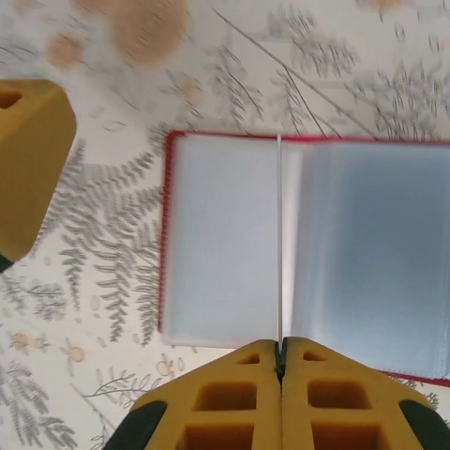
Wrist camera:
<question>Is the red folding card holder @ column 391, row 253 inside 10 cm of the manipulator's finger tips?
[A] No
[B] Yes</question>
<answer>B</answer>
